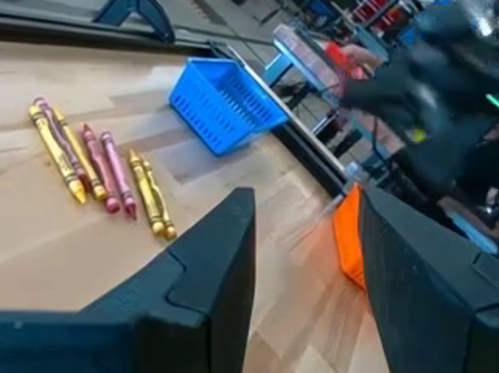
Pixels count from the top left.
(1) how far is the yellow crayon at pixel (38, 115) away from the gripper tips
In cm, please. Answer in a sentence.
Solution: Measured from the fingertips, the yellow crayon at pixel (38, 115) is 32.7 centimetres away.
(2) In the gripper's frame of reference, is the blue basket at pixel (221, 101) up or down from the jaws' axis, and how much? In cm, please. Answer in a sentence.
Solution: The up/down offset of the blue basket at pixel (221, 101) from the tool axis, in the gripper frame, is 10.5 centimetres down.
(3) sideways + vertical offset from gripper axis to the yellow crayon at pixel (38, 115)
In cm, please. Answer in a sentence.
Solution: To line the gripper up with the yellow crayon at pixel (38, 115) in its own frame, it should move 18.4 centimetres left and 6.6 centimetres down.
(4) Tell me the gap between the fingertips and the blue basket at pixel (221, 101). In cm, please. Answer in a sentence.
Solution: From the end effector fingertips to the blue basket it is 44.4 centimetres.
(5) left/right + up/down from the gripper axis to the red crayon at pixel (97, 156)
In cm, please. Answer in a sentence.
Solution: The sideways and vertical offset from the gripper's axis to the red crayon at pixel (97, 156) is 14.5 centimetres left and 10.1 centimetres down.
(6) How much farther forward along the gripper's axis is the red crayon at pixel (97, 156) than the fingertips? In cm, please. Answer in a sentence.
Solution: Along the tool axis, the red crayon at pixel (97, 156) sits beyond the tool tip by 26.6 centimetres.
